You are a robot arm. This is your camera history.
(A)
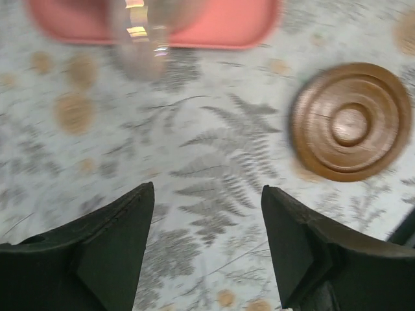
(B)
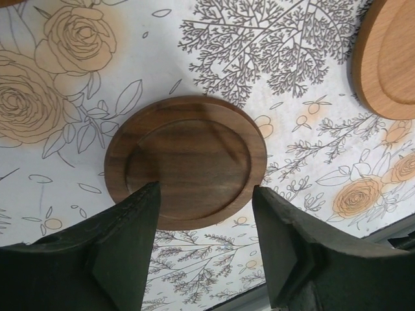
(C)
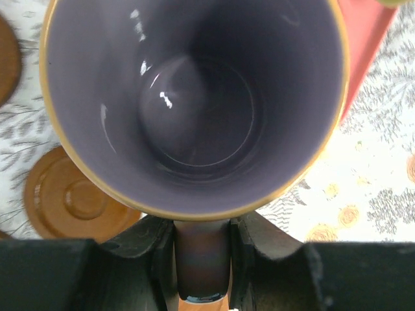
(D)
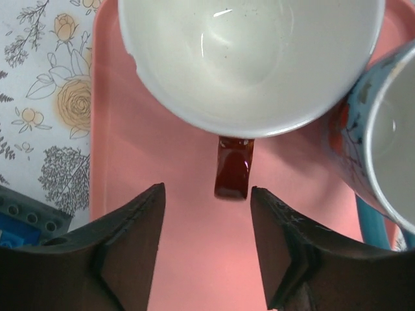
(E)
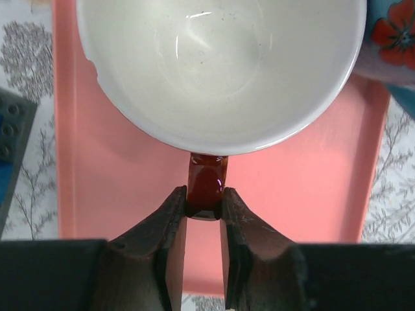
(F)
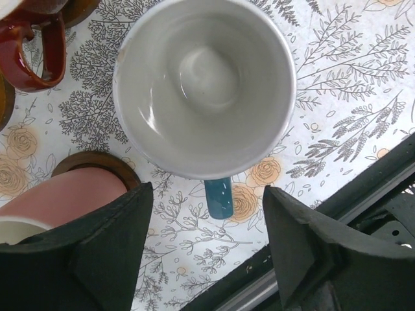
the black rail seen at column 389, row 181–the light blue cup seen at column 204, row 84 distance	19.1cm
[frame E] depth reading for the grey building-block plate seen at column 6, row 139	20.2cm
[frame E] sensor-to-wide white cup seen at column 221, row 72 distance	14.2cm
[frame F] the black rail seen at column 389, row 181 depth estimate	25.2cm
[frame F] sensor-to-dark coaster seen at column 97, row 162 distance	24.8cm
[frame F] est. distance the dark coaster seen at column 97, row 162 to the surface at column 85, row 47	9.6cm
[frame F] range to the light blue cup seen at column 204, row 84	21.6cm
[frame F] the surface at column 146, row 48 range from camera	13.0cm
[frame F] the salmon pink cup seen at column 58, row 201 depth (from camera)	17.6cm
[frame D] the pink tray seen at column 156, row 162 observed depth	21.0cm
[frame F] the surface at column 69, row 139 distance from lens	25.0cm
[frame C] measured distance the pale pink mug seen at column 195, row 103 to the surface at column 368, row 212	26.9cm
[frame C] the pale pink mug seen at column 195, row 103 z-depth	16.1cm
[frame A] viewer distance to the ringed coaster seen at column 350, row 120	25.9cm
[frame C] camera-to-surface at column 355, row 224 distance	31.9cm
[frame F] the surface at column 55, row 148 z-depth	25.3cm
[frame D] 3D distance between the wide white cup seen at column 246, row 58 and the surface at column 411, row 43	8.8cm
